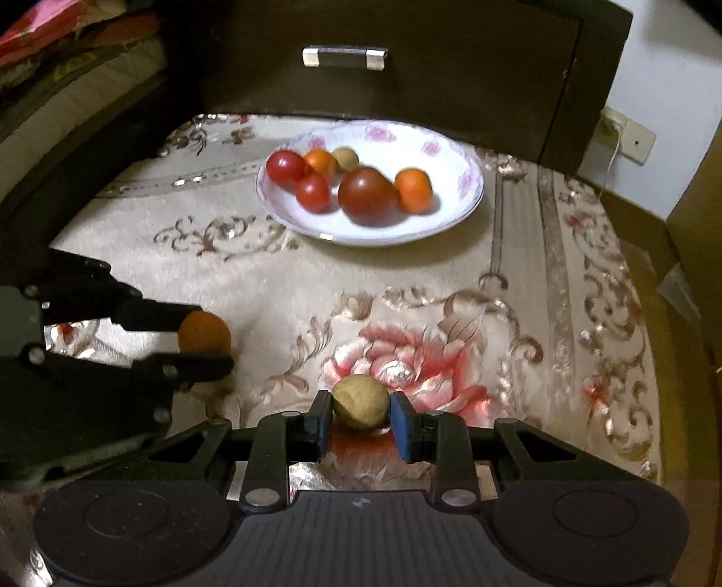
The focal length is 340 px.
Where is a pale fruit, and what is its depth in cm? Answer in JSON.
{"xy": [360, 401], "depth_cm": 13.3}
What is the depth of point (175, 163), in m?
0.313
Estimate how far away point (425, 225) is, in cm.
23.6
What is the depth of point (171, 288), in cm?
21.5
